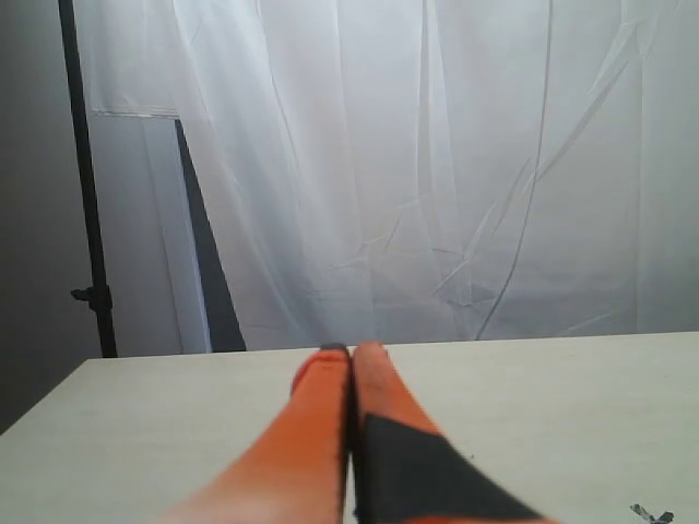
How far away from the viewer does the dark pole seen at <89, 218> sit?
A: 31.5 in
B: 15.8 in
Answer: A
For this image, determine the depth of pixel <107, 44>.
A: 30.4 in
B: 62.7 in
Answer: A
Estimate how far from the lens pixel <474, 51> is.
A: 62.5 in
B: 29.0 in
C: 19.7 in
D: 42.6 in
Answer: B
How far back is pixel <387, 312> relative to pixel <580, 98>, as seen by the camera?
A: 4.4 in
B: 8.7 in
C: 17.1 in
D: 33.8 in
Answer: A
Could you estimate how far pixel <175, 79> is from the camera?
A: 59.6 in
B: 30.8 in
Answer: B
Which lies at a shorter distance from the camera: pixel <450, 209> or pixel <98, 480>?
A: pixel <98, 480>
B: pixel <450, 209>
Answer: A
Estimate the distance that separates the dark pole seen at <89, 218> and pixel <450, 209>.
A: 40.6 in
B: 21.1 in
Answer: B
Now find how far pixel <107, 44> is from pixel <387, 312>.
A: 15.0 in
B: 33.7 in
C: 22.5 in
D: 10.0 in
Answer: C
